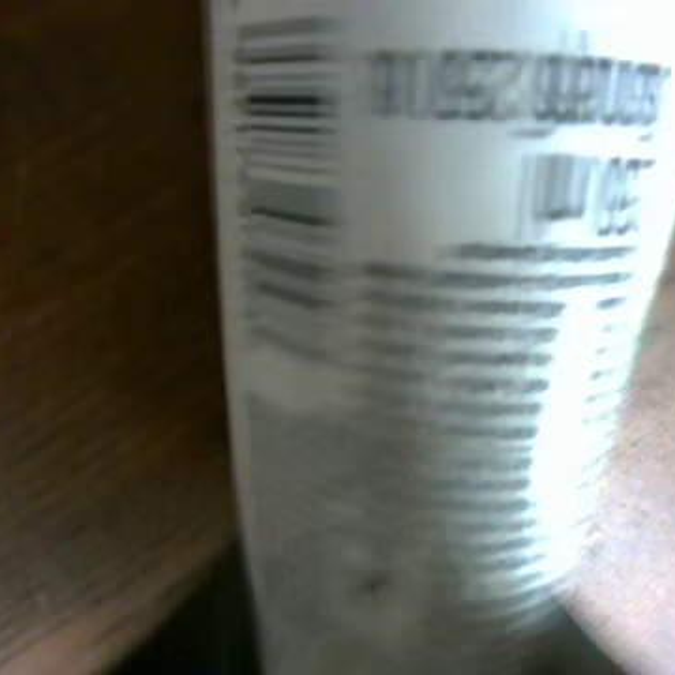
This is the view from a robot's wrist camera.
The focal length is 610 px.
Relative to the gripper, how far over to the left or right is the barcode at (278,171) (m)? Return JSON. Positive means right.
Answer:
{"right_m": -0.010}
